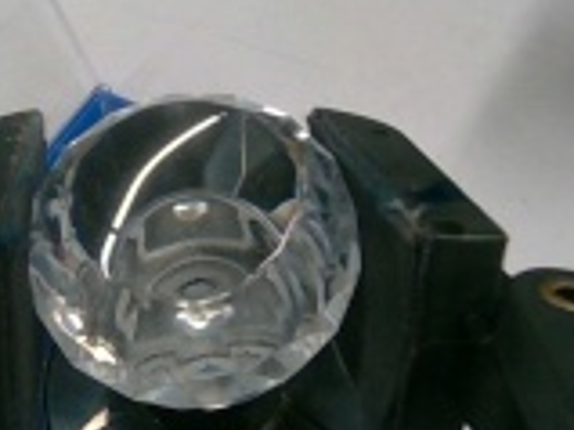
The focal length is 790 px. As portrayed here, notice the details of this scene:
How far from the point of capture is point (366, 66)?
329 mm

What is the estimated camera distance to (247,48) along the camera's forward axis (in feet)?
1.091

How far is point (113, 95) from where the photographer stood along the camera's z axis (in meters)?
0.287

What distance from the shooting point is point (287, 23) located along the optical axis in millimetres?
343

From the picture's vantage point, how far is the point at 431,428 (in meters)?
0.094

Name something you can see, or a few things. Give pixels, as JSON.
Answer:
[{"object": "crystal", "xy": [193, 251]}]

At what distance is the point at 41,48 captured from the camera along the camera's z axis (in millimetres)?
299

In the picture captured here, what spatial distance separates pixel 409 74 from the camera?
0.327 m

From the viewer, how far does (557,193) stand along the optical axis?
0.965 ft

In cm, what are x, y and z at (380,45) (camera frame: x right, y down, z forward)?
(3.7, -7.0, 33.8)
